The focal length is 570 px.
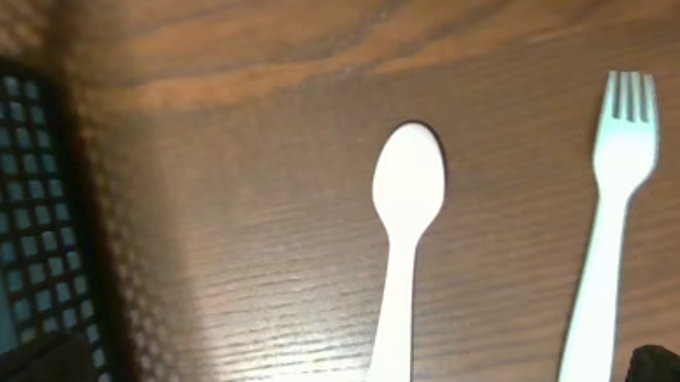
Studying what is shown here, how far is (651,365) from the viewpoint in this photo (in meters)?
0.09

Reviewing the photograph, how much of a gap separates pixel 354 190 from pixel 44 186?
5.74 inches

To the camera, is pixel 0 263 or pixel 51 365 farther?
pixel 0 263

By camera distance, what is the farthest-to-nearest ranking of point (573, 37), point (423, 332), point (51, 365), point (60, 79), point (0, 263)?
1. point (60, 79)
2. point (423, 332)
3. point (573, 37)
4. point (0, 263)
5. point (51, 365)

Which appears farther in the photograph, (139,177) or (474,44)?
(139,177)

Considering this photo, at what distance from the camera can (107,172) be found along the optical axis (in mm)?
300

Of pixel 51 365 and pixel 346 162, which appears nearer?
pixel 51 365

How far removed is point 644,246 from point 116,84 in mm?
272

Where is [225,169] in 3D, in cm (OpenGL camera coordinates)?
(-5.8, 1.1, -29.0)

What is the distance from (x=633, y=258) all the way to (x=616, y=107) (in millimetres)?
71

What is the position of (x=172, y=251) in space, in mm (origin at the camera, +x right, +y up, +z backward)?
(-87, -31, -297)

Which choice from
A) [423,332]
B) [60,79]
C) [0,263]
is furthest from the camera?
[60,79]

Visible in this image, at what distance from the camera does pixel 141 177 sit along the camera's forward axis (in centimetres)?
29.7

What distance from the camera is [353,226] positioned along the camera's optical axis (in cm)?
28.2

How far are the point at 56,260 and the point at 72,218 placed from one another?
0.090ft

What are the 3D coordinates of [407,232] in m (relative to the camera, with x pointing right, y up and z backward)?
(0.033, -0.020, -0.276)

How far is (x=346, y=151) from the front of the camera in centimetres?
28.0

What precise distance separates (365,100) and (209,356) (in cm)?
15.4

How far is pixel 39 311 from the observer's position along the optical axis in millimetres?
243

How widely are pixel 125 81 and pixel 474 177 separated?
0.18m

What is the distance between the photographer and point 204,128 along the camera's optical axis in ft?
0.95

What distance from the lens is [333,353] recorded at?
0.944 ft

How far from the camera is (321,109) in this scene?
0.28 metres
